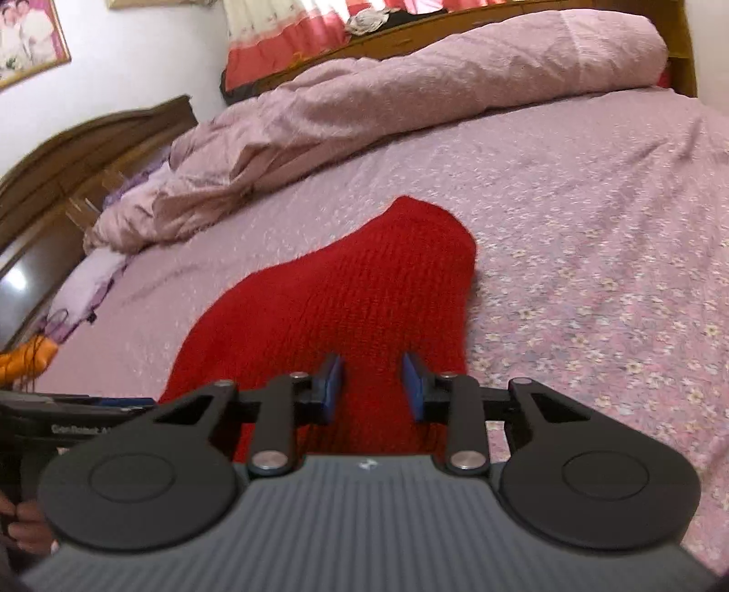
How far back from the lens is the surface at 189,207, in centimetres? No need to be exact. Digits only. 69
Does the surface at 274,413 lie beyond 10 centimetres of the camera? No.
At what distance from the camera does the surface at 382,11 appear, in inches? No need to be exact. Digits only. 74
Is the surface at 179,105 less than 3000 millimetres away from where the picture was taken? Yes.
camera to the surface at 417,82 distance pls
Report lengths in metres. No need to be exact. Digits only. 0.53
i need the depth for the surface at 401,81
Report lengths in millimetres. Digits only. 536
